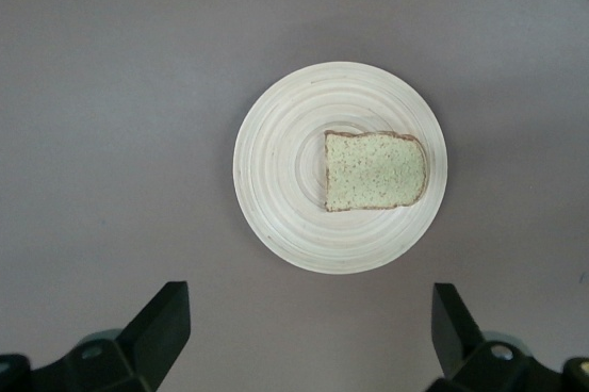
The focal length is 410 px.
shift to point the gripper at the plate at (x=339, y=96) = right: 13 millimeters / up: 102 millimeters
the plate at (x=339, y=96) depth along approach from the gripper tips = 423 millimeters
